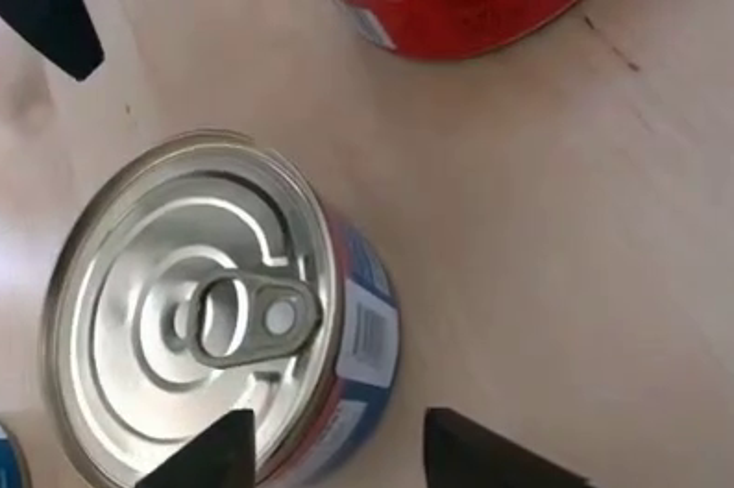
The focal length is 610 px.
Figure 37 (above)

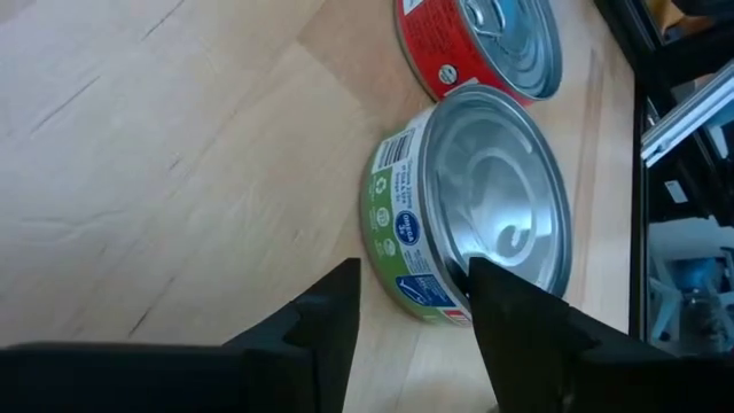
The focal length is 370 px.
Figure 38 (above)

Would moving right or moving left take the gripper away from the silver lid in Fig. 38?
left
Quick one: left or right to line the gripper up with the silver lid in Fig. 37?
left
